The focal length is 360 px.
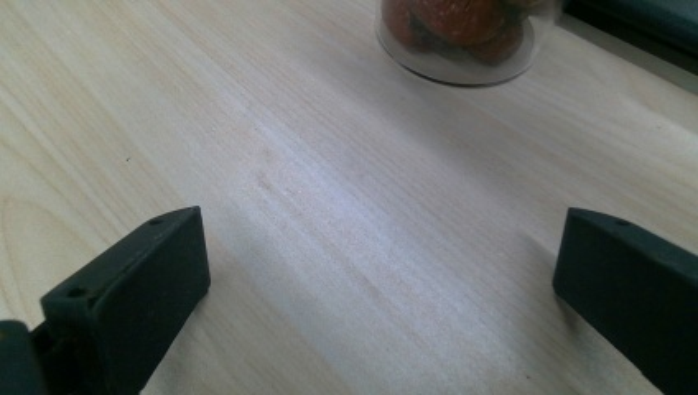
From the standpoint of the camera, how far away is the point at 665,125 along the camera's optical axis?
0.121 metres

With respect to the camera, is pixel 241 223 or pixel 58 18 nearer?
pixel 241 223

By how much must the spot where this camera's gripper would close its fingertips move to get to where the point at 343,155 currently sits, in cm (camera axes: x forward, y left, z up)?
(0.3, 1.0, 2.2)

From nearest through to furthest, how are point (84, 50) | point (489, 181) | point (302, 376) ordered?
point (302, 376) → point (489, 181) → point (84, 50)

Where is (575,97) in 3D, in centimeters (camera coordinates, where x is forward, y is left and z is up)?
(12.7, -8.1, 3.6)

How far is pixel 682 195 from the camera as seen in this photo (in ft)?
0.359

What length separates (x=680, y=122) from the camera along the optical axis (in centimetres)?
12.2

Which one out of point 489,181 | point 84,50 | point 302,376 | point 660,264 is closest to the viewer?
point 660,264

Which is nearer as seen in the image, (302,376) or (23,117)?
(302,376)

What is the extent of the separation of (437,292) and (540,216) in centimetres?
4.0

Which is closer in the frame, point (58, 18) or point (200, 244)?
point (200, 244)

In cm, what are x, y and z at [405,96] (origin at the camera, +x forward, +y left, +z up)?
(12.7, -2.1, 3.6)

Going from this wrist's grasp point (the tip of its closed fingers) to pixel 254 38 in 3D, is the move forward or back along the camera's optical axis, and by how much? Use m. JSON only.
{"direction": "forward", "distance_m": 0.027}

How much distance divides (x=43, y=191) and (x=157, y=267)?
7.5 centimetres

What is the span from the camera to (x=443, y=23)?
0.368 ft

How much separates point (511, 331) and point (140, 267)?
0.283 ft

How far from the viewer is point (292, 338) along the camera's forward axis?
0.297 ft

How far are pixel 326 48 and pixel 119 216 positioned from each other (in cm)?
9.3

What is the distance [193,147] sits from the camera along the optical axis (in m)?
0.117

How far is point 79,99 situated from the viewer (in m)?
0.126

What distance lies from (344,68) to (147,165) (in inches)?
2.99

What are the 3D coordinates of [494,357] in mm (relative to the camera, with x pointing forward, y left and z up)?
(89, -37, -40)

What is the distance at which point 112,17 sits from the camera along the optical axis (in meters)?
0.145

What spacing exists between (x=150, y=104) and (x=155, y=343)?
0.091m

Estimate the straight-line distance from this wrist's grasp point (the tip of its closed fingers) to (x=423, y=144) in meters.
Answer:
0.031

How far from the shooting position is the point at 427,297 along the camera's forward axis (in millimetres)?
95

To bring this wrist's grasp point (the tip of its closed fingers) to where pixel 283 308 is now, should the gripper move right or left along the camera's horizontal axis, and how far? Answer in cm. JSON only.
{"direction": "left", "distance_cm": 2.6}
